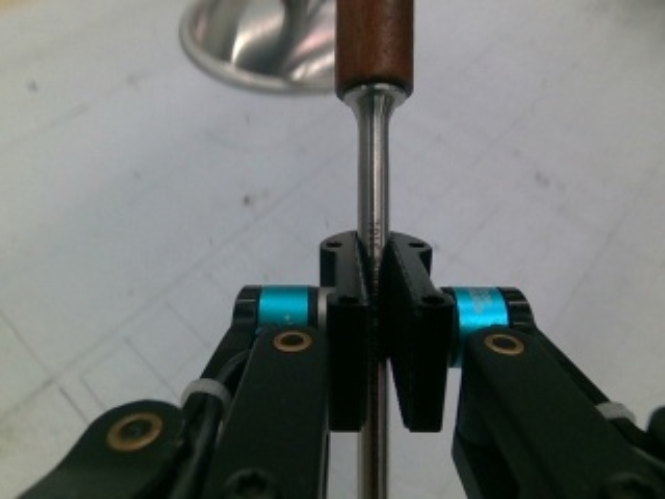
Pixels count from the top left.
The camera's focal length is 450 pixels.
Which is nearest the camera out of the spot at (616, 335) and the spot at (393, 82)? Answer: spot at (393, 82)
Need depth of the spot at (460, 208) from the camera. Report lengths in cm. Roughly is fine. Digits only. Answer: 22
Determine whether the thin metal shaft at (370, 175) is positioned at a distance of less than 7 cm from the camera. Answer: No
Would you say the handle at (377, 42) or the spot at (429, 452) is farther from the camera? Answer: spot at (429, 452)
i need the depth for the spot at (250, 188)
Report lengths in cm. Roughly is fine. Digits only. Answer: 22
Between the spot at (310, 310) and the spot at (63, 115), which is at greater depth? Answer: spot at (63, 115)
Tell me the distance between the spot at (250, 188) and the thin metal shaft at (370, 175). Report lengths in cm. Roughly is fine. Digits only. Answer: 12
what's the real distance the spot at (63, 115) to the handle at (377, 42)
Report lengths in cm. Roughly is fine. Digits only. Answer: 22
